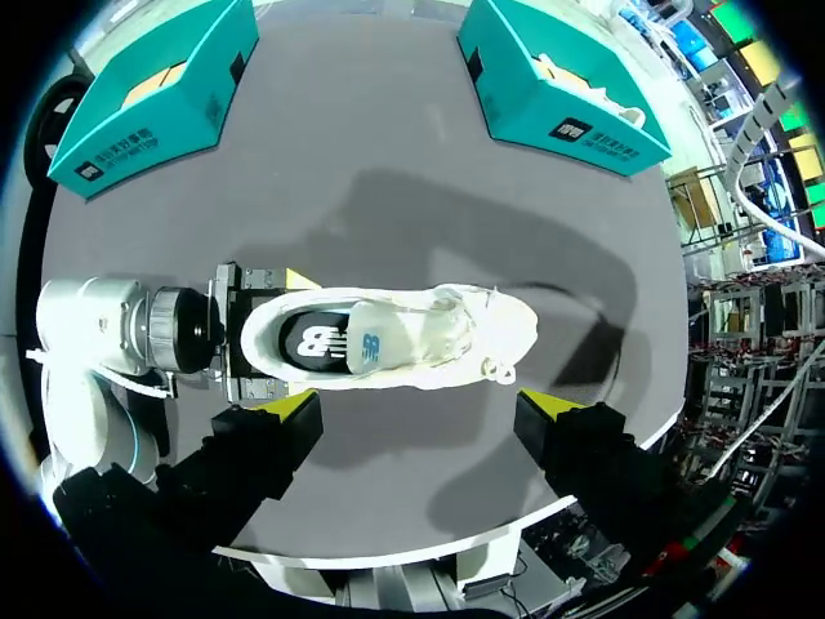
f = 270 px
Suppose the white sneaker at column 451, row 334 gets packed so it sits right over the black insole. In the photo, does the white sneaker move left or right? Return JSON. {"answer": "left"}
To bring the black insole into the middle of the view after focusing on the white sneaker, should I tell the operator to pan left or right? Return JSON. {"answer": "left"}
